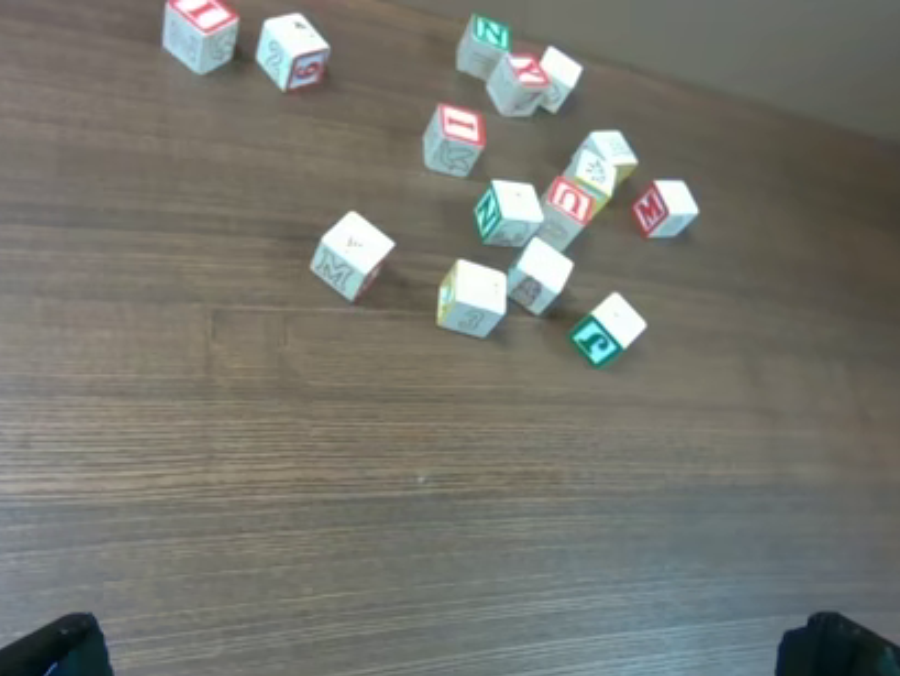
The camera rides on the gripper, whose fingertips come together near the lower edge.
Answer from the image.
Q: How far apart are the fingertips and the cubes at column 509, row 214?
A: about 14.5 in
